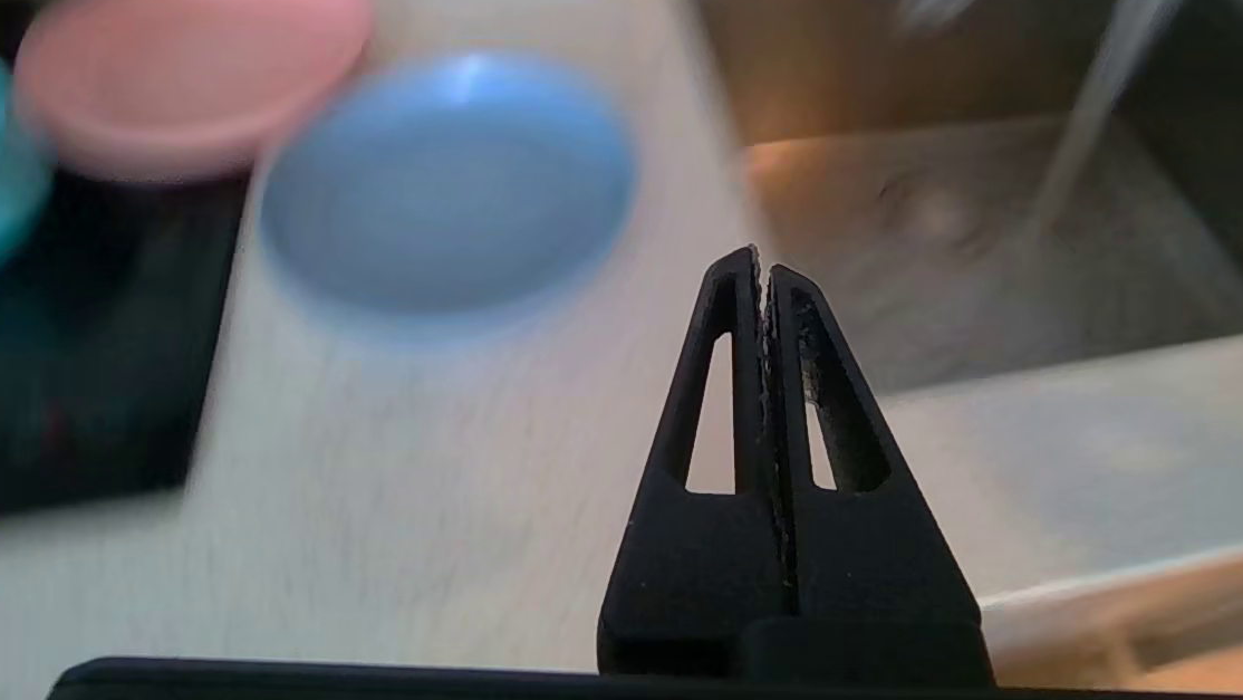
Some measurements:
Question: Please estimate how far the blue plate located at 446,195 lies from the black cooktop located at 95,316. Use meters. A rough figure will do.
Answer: Approximately 0.19 m.

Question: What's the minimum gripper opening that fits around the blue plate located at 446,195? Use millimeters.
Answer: Approximately 203 mm.

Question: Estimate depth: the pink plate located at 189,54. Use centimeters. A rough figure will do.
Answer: Approximately 49 cm.

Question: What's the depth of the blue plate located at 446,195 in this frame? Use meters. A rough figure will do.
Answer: Approximately 0.43 m.

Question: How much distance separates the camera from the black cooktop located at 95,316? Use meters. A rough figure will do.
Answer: Approximately 0.38 m.

